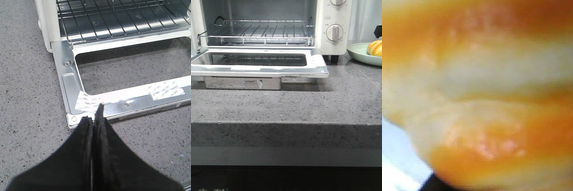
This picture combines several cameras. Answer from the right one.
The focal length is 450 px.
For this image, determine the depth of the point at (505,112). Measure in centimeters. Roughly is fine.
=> 8 centimeters
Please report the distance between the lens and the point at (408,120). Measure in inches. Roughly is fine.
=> 4 inches
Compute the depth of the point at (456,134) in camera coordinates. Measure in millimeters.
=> 82 millimeters
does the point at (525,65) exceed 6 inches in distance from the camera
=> no
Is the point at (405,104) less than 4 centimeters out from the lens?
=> no
